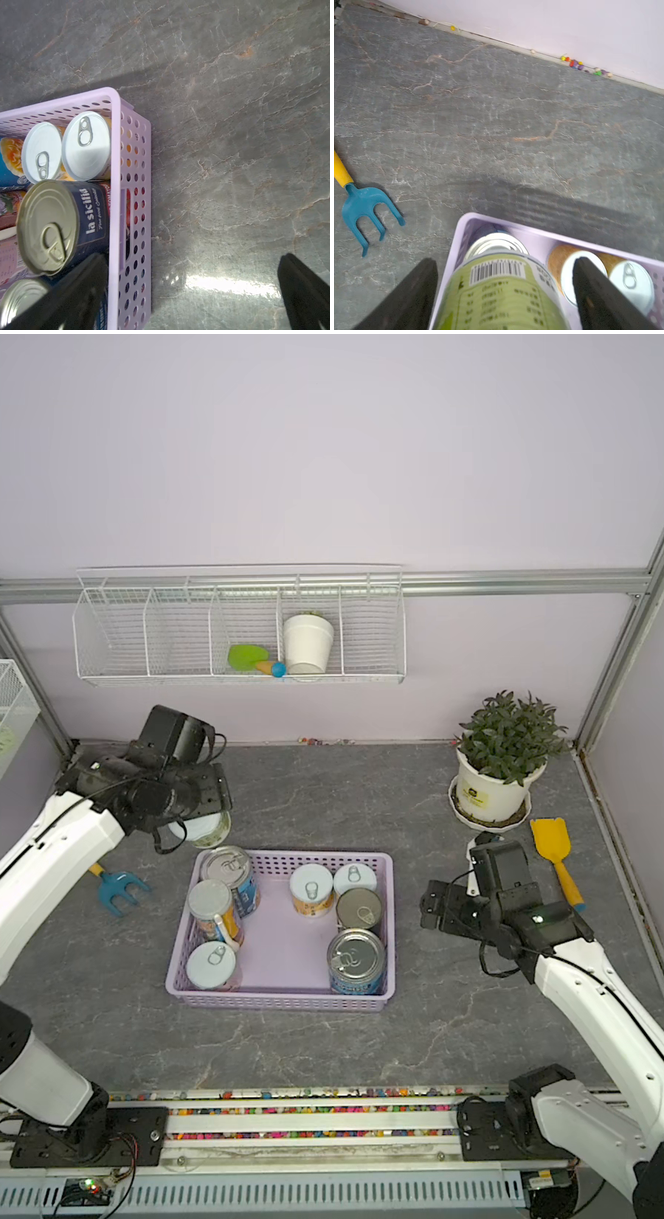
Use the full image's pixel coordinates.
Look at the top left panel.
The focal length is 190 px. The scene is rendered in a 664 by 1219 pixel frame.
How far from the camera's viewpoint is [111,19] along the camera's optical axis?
0.311 m

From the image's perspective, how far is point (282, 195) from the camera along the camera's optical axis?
0.182 metres

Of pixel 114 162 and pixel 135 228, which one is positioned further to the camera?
pixel 135 228

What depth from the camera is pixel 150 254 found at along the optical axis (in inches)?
9.67

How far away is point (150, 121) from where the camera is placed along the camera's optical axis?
261mm

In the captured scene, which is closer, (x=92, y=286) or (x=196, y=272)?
(x=92, y=286)

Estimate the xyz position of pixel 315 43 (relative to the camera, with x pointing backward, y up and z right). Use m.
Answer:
(-0.177, 0.122, 0.162)

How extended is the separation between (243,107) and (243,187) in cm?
8.7

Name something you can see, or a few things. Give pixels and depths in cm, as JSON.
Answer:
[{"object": "dark la sicilia can", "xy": [50, 226], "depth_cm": 16.8}]

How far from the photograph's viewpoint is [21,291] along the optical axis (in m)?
0.170

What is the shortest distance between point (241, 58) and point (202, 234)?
8.01 inches

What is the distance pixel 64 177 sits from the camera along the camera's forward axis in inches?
9.64

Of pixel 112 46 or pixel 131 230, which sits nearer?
pixel 131 230

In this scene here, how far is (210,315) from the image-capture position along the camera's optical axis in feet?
0.680

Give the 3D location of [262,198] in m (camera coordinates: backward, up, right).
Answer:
(-0.191, -0.035, 0.107)

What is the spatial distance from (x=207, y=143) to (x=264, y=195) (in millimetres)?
85

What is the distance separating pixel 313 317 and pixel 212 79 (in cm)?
22.4

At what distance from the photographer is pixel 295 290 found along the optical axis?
76 millimetres
